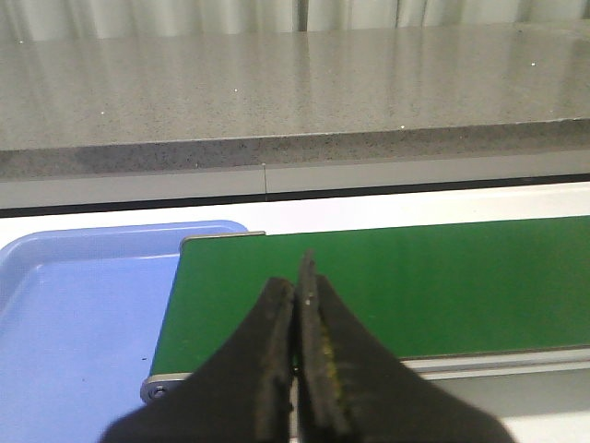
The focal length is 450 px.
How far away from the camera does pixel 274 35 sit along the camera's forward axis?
40.88 inches

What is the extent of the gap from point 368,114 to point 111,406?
446 millimetres

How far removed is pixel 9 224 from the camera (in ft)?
1.871

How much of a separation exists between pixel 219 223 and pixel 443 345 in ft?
0.913

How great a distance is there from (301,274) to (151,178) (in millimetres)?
495

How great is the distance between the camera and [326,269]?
1.255ft

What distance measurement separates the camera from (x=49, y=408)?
351 millimetres

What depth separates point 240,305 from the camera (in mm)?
350

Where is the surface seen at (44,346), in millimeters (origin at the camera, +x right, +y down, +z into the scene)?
(-222, 129, 403)

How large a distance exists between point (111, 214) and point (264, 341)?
21.93 inches

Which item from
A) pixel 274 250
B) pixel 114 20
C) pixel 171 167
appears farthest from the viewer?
pixel 114 20

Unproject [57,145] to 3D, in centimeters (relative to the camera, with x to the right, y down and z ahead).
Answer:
(-28.5, -6.6, 54.5)

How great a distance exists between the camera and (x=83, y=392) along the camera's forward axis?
0.362m

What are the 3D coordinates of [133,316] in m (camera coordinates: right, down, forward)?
(-0.154, 0.109, 0.431)

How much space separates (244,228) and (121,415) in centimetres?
21.6

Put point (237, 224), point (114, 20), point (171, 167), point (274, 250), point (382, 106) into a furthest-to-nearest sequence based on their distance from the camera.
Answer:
1. point (114, 20)
2. point (382, 106)
3. point (171, 167)
4. point (237, 224)
5. point (274, 250)

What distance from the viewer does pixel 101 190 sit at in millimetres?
581

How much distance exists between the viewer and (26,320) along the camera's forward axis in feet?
1.410

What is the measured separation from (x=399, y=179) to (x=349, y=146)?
0.086 m

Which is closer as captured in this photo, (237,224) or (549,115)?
(237,224)

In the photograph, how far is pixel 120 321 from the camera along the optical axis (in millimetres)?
425

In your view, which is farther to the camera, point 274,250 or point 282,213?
point 282,213

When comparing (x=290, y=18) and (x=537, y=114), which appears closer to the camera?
(x=537, y=114)
